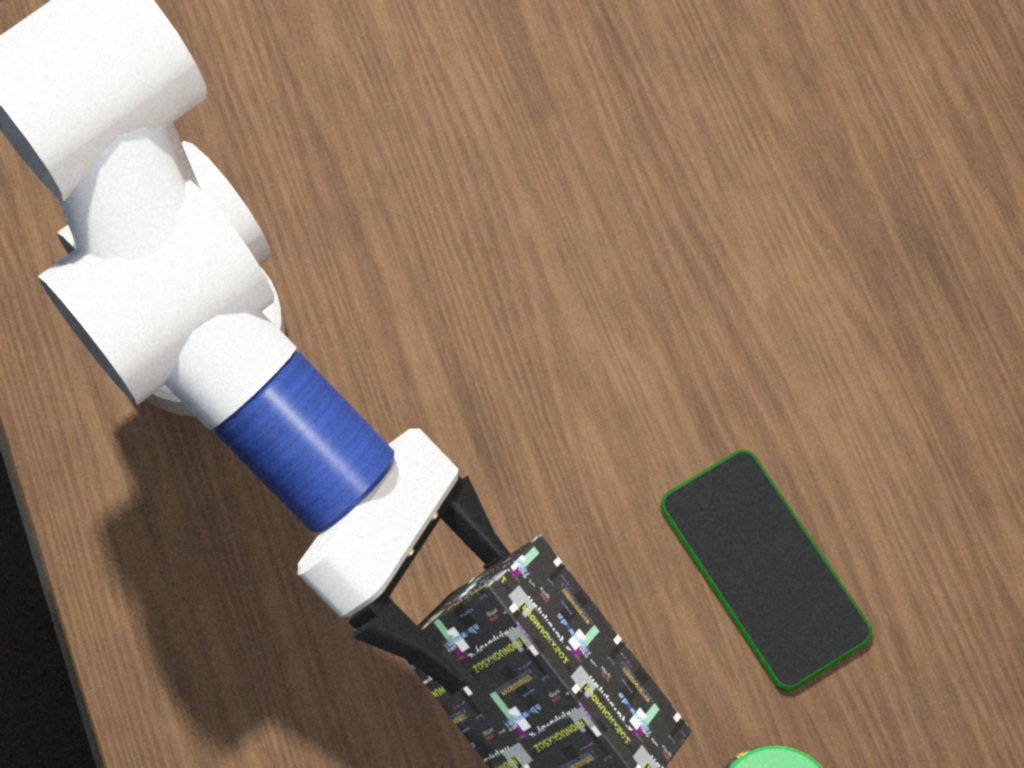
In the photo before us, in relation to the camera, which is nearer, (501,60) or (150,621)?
(150,621)

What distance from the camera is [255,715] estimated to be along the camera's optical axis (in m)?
1.247

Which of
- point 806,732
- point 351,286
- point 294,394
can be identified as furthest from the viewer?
point 351,286

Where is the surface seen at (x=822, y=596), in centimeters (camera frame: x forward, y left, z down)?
(126.4, -18.9, 12.9)

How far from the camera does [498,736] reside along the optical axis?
3.625 feet

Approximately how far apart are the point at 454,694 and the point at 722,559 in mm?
236

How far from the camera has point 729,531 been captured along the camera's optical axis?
1.277 metres

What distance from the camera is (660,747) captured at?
1098 millimetres

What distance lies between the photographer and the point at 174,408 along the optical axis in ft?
4.244

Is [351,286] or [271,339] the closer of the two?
[271,339]

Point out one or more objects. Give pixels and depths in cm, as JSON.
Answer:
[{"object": "phone", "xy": [765, 570], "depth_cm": 126.9}]

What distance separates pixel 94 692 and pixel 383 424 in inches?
9.46

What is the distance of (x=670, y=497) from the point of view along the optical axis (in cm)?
128.4

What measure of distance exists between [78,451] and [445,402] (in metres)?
0.231

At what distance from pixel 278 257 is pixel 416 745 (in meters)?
0.328

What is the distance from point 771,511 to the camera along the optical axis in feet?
4.204

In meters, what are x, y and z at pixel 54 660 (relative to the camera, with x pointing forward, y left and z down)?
(1.926, 0.423, 0.256)

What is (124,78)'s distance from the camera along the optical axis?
0.997 m
